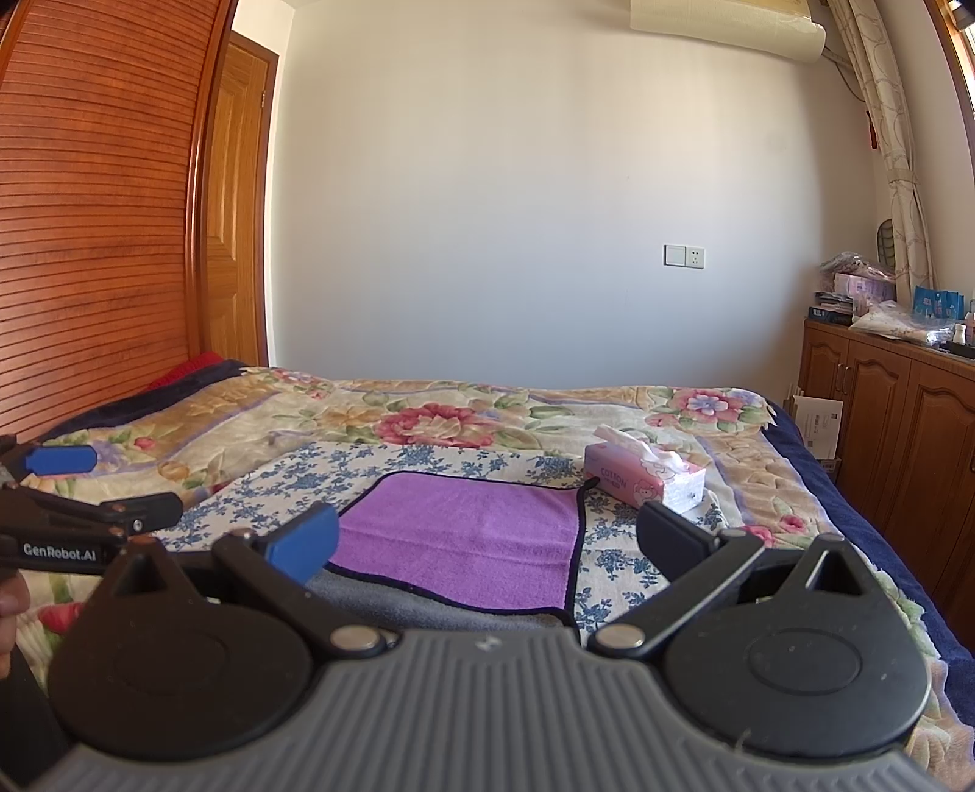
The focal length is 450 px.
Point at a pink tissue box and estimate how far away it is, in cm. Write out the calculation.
Position in the image: (634, 479)
Edge pixels: (635, 507), (647, 459)
Apparent size = sqrt((647 - 635)**2 + (507 - 459)**2) = 49 px
True size ~ 6.3 cm
Distance = focal length * true size / apparent size = 450 * 6.3 / 49 = 57.9 cm
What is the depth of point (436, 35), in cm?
160.6
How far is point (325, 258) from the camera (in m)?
1.977
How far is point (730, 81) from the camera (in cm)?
141.1
